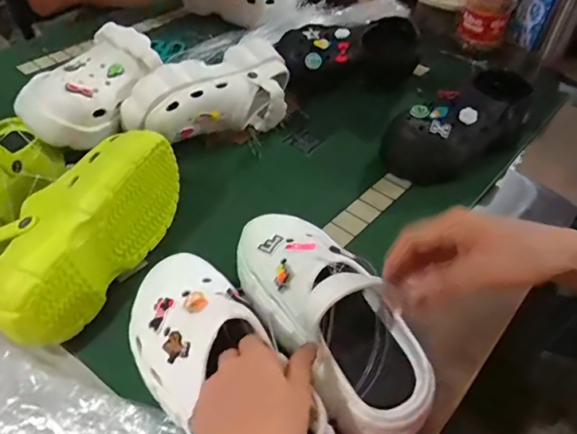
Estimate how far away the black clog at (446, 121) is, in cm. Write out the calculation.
Endpoints: (385, 166), (532, 87)
Actual size ~ 25.6 cm
Size in pixels = sqrt((532 - 385)**2 + (166 - 87)**2) = 167 px
Focal length ~ 460 px
Depth = focal length * actual size / size in pixels = 460 * 25.6 / 167 = 70.5 cm
